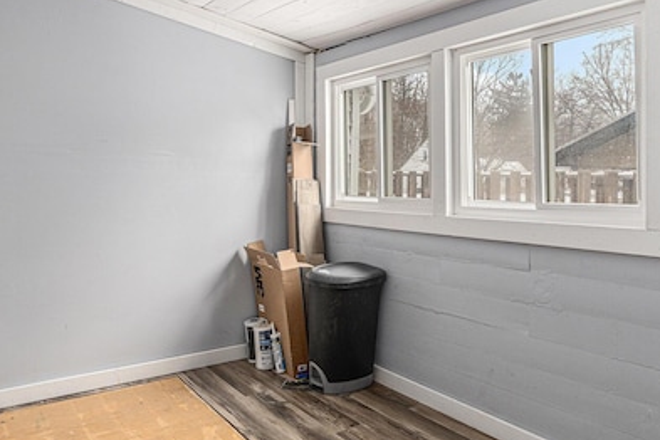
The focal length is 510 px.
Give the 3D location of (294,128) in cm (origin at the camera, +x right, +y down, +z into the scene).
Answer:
(-26, -68, 370)

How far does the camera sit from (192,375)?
11.0 feet

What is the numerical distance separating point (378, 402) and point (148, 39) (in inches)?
103

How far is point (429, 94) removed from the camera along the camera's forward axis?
9.74ft

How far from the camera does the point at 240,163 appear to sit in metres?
3.61

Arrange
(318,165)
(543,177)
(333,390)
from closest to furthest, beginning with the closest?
(543,177)
(333,390)
(318,165)

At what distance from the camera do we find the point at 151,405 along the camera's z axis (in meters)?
2.92

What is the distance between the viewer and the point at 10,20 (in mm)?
2708

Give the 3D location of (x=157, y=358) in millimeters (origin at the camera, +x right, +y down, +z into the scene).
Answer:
(-1118, 880, 3342)

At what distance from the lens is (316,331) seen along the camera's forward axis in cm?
305

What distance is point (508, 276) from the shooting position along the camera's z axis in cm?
254

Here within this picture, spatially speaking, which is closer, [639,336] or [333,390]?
[639,336]

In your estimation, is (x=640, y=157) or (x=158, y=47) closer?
(x=640, y=157)

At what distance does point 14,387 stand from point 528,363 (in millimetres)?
2698

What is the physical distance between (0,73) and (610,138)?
122 inches

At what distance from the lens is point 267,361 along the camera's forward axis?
3448 mm

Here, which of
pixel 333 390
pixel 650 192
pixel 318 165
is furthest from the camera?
pixel 318 165

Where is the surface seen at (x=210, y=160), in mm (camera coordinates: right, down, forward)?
(-823, -416, 3473)

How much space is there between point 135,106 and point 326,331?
5.95ft

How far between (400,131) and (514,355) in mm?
1506

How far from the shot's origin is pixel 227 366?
3.52 metres

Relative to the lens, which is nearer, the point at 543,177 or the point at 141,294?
the point at 543,177

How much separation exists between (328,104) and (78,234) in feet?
6.18
